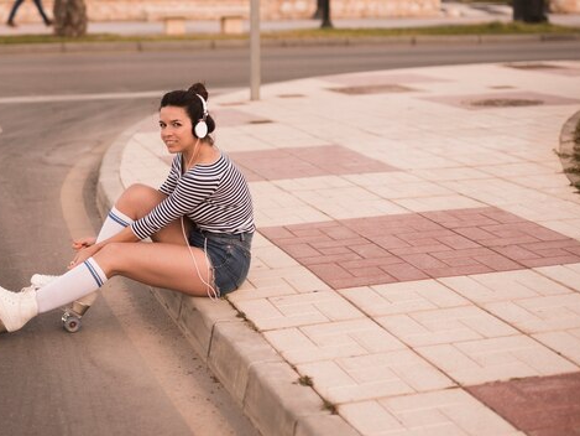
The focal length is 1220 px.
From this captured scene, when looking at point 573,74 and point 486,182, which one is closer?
point 486,182

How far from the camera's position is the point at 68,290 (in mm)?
6141

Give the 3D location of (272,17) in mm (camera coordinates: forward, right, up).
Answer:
(32844, -464, 5357)

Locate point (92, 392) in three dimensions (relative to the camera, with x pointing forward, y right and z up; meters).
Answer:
(5.56, -0.90, -0.79)

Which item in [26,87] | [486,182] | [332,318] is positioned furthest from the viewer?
[26,87]

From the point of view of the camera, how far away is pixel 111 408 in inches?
211

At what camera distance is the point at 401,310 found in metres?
6.12

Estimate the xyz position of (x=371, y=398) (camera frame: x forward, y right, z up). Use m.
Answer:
(4.93, 0.33, -0.72)

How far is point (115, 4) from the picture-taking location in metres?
31.4

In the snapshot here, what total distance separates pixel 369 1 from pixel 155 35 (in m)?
9.70

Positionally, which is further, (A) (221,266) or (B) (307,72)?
(B) (307,72)

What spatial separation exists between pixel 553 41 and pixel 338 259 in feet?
65.4

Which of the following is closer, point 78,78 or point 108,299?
point 108,299

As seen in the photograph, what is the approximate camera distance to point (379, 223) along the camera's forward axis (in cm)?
812

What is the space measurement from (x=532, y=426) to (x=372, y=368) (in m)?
0.89

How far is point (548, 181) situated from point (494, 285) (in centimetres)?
319

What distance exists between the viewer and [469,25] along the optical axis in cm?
2873

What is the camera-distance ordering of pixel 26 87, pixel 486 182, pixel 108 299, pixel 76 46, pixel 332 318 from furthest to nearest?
pixel 76 46 → pixel 26 87 → pixel 486 182 → pixel 108 299 → pixel 332 318

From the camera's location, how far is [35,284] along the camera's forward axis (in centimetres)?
627

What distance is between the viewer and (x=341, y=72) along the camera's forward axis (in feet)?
63.3

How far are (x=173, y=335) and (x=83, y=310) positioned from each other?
0.49 m

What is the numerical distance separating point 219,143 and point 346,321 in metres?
6.06

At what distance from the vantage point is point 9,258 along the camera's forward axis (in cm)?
793
